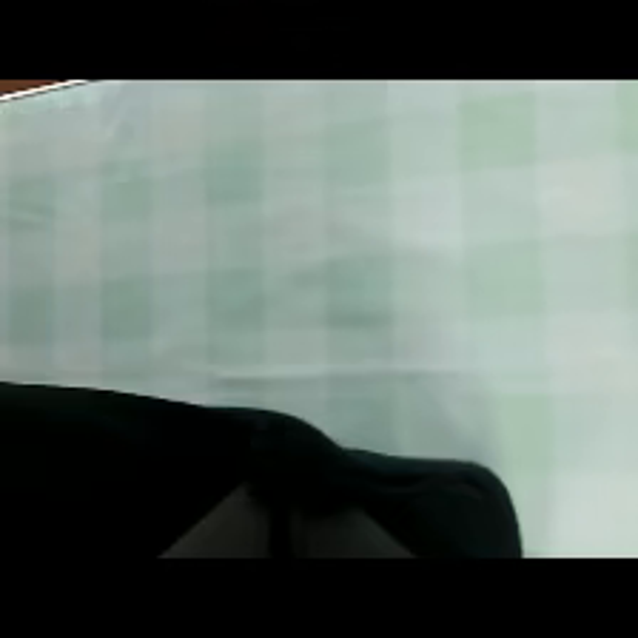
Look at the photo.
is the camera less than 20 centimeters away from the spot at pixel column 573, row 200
no
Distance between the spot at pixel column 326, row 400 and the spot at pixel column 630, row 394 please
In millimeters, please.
157 millimeters
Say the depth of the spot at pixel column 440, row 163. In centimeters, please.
36.5 centimeters
